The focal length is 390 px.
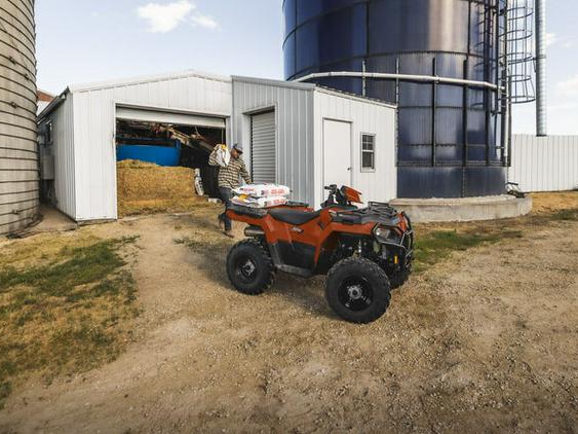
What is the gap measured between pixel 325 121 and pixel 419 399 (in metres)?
8.03

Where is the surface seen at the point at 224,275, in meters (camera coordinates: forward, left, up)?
(6.26, 1.02, -0.92)

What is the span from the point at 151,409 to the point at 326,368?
1.42 metres

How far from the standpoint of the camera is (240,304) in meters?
4.99

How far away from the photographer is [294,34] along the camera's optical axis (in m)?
15.2

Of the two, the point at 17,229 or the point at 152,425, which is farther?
the point at 17,229

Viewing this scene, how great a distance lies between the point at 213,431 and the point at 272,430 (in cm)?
40

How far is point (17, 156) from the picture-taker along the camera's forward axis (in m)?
9.93

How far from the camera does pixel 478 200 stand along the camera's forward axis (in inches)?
492

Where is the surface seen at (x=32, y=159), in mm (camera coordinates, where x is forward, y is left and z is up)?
(10843, 6896, 1533)

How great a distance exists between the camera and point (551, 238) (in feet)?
28.6

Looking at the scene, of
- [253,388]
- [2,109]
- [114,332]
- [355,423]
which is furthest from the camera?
[2,109]

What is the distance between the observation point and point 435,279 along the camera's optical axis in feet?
19.2

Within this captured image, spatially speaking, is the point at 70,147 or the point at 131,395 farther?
the point at 70,147

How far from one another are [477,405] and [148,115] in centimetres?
1084

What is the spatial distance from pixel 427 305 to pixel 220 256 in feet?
12.9

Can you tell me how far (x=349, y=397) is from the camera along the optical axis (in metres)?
2.96

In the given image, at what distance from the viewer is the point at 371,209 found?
4.58 m

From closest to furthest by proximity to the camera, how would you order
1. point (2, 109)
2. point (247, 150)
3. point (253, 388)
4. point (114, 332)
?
point (253, 388), point (114, 332), point (2, 109), point (247, 150)

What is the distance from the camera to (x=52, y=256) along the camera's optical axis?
761 cm

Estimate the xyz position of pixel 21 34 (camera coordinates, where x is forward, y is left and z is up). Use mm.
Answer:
(10116, 6709, 4571)

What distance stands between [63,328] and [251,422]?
277 centimetres

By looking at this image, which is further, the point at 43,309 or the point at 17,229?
the point at 17,229
